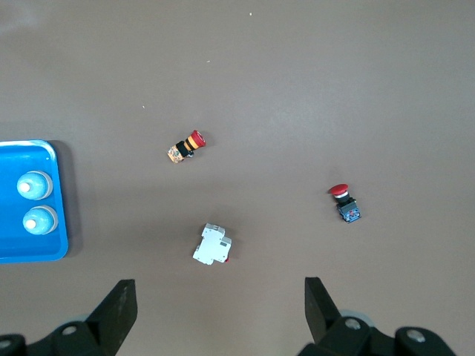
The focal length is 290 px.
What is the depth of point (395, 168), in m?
0.61
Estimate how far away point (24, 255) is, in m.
0.63
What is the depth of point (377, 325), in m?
0.66
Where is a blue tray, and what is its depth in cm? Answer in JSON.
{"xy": [20, 156], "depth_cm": 62.2}
